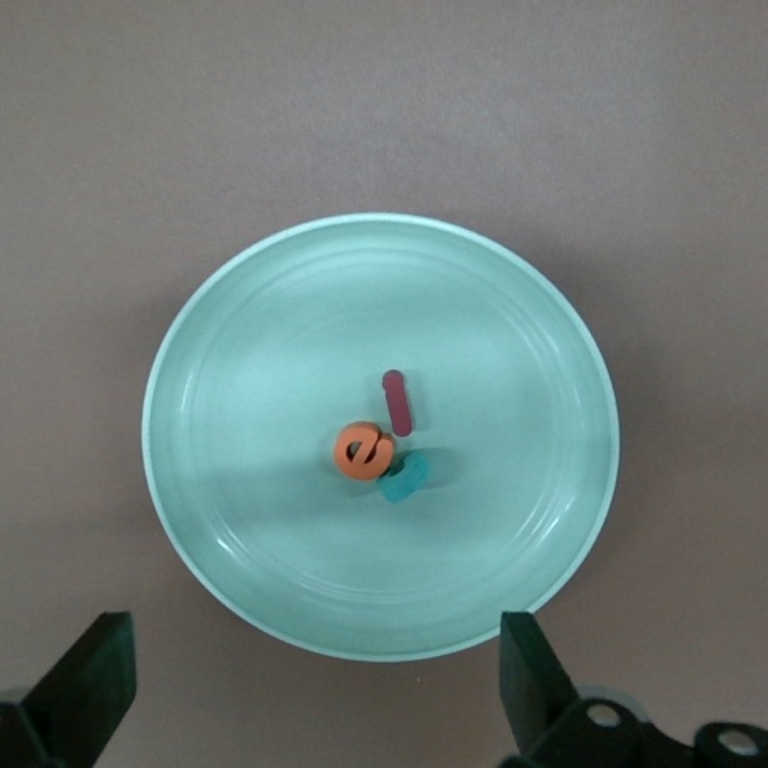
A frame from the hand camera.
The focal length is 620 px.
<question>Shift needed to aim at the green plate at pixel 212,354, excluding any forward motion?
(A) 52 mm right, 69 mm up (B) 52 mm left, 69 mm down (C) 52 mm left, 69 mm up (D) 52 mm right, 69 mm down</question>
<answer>(C) 52 mm left, 69 mm up</answer>
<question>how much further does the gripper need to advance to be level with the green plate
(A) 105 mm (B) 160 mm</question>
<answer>(A) 105 mm</answer>
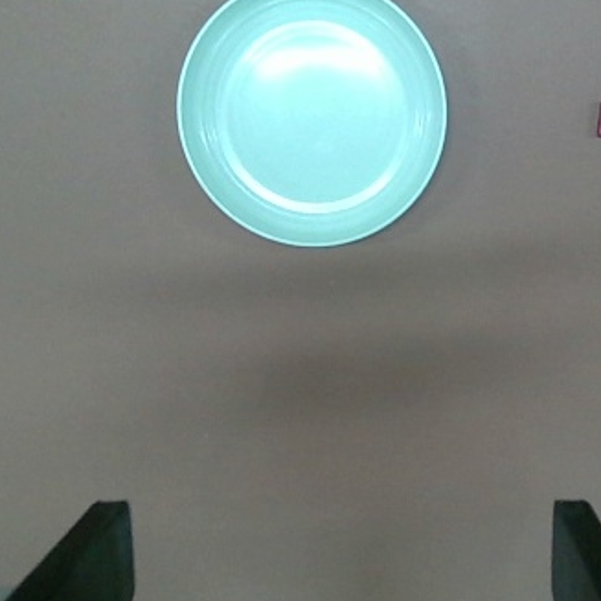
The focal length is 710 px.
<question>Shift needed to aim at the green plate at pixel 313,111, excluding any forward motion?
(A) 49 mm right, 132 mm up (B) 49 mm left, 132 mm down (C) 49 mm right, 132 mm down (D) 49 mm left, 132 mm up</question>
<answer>(D) 49 mm left, 132 mm up</answer>
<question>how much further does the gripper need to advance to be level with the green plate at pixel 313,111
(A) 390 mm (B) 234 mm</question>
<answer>(A) 390 mm</answer>
